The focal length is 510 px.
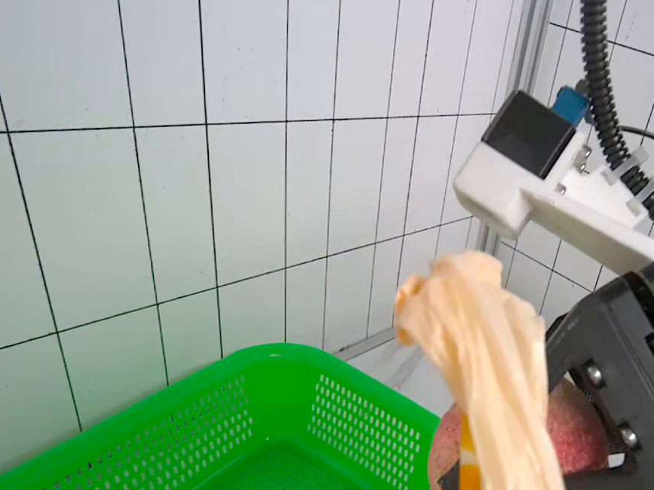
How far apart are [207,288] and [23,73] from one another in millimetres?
220

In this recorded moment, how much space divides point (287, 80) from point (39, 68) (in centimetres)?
19.1

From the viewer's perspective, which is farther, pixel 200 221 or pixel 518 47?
pixel 518 47

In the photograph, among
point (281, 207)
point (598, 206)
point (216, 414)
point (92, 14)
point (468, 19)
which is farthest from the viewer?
point (468, 19)

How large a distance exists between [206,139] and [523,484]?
49.4 cm

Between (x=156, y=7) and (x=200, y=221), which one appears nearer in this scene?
(x=156, y=7)

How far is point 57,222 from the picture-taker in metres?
0.49

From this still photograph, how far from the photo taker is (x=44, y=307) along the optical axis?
1.676ft

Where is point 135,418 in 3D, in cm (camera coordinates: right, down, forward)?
(-14.6, 13.6, 47.9)

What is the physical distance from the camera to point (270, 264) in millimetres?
625

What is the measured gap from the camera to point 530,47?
2.405ft

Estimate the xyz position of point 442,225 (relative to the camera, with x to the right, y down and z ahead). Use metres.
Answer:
(0.181, -0.030, 0.789)

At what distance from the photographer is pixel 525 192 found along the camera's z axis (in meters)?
0.18

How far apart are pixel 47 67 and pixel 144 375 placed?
269mm

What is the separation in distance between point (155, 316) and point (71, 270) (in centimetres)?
8.6

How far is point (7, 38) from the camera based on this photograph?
1.436 ft

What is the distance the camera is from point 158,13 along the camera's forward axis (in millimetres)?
478

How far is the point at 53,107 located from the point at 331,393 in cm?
31.2

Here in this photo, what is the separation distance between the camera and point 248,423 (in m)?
0.56

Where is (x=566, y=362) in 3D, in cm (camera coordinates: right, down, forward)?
(7.1, 3.3, 13.9)

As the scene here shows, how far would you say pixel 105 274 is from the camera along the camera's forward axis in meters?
0.53

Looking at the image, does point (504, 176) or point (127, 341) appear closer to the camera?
point (504, 176)

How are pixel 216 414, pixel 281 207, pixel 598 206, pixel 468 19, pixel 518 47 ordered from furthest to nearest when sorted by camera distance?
pixel 518 47
pixel 468 19
pixel 281 207
pixel 216 414
pixel 598 206
